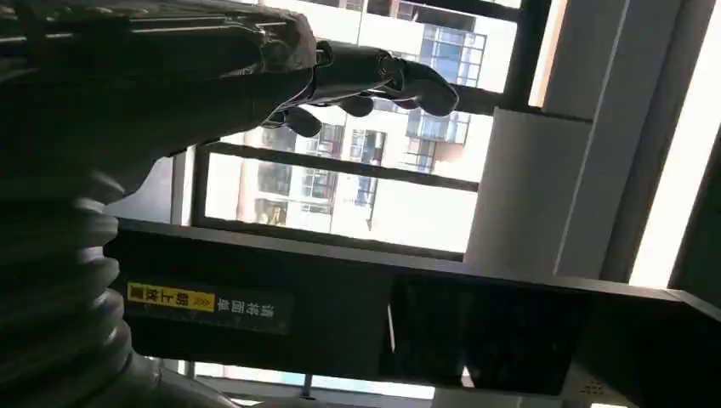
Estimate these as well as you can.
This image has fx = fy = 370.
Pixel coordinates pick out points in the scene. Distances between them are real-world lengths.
est. distance the spot at <331, 342> to the spot at <429, 276> - 14.0 cm
point-to-point distance the spot at <559, 327>–the spot at <452, 316> - 12.9 cm
camera range to the spot at <452, 316> - 42.2 cm
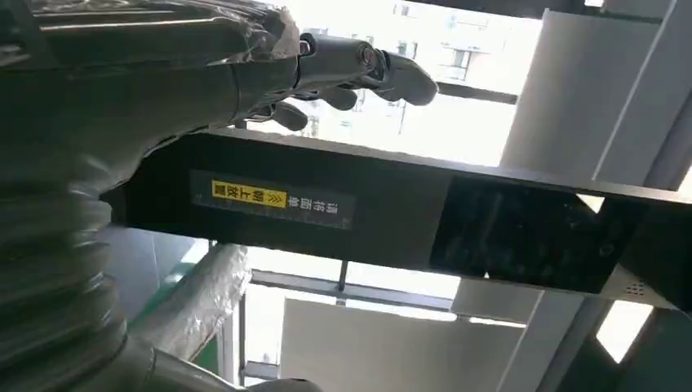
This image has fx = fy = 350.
est. distance the spot at <592, 225> to the spot at <424, 196> - 20.6 cm
point-to-point distance the spot at <587, 233>–the spot at <649, 249> - 7.9 cm
camera range to the spot at <568, 229> - 42.6 cm
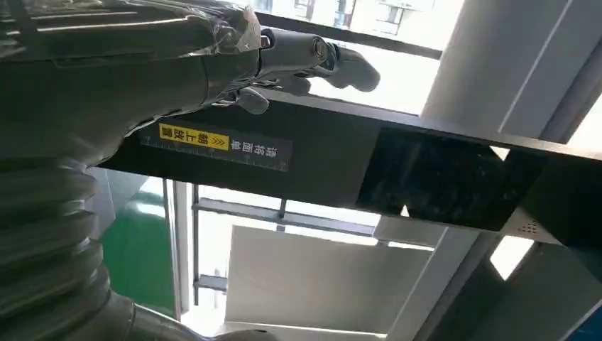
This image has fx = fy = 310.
est. distance the spot at <299, 23> to the spot at <387, 84> - 86.4 cm
camera range to the spot at <387, 84> - 251.7 cm
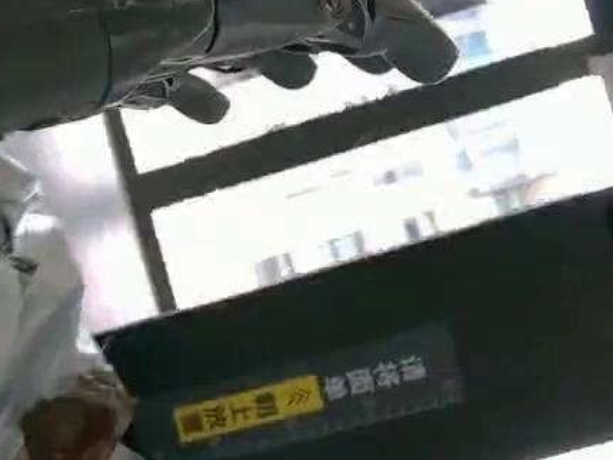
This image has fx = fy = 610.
est. distance the spot at <295, 299> to the spot at <537, 263> - 15.5 cm
camera range to the spot at <522, 300> - 37.9 cm
